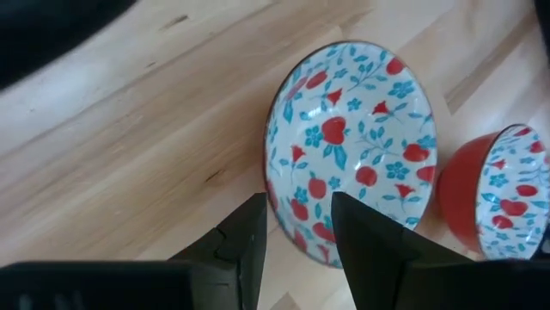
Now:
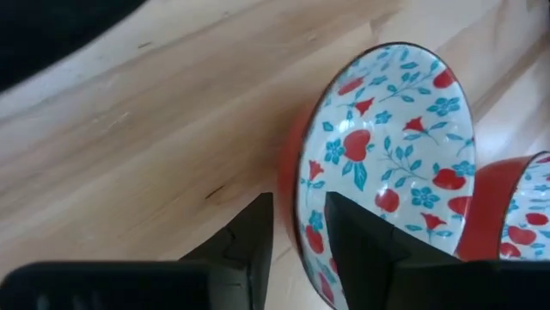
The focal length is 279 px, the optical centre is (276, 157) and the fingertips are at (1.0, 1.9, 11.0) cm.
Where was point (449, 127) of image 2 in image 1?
[409, 107]
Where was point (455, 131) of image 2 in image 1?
[414, 110]
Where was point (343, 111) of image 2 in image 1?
[316, 102]
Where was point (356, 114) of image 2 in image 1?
[329, 104]
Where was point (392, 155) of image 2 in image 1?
[367, 137]
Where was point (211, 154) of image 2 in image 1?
[208, 145]
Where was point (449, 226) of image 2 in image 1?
[418, 193]
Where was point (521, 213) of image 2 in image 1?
[511, 187]
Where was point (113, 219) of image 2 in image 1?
[134, 198]
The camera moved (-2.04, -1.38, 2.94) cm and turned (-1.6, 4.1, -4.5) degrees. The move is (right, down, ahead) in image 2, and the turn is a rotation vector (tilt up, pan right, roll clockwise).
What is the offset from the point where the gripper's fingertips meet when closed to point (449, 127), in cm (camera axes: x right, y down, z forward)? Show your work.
In image 1: (409, 107)
Lens distortion: small
Corrected for the turn = (409, 107) rotated by (1.6, -4.1, 4.5) degrees = (390, 110)
Shift in x = 390 - 449 = -59 px
Pixels from centre = 390 - 276 = 114 px
Depth = (focal length * move right - pixels from centre * move ahead) / shift = (279 * (-2.04) - 114 * 2.94) / (-59) = (-569.16 - 335.16) / (-59) = -904.32 / (-59) = 15.3 cm
Right of the camera = (x - centre x) * depth / focal length = (449 - 276) * 15.3 / 279 = 9.5 cm
Down from the camera = (y - centre y) * depth / focal length = (127 - 157) * 15.3 / 279 = -1.6 cm
From the fingertips = (right, down, depth) - fingertips = (9.5, -1.6, 15.3) - (1.0, 1.9, 11.0) = (8.5, -3.5, 4.3) cm
Is that point where the fingertips would close? no
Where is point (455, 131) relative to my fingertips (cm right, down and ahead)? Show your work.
In image 1: (414, 110)
Lens distortion: small
Corrected for the turn = (414, 110) rotated by (1.6, -4.1, 4.5) degrees = (394, 114)
Shift in x = 394 - 455 = -61 px
Pixels from centre = 394 - 276 = 118 px
Depth = (focal length * move right - pixels from centre * move ahead) / shift = (279 * (-2.04) - 118 * 2.94) / (-61) = (-569.16 - 346.92) / (-61) = -916.08 / (-61) = 15.0 cm
Right of the camera = (x - centre x) * depth / focal length = (455 - 276) * 15.0 / 279 = 9.6 cm
Down from the camera = (y - centre y) * depth / focal length = (131 - 157) * 15.0 / 279 = -1.4 cm
From the fingertips = (right, down, depth) - fingertips = (9.6, -1.4, 15.0) - (1.0, 1.9, 11.0) = (8.6, -3.3, 4.0) cm
Is that point where the fingertips would close? no
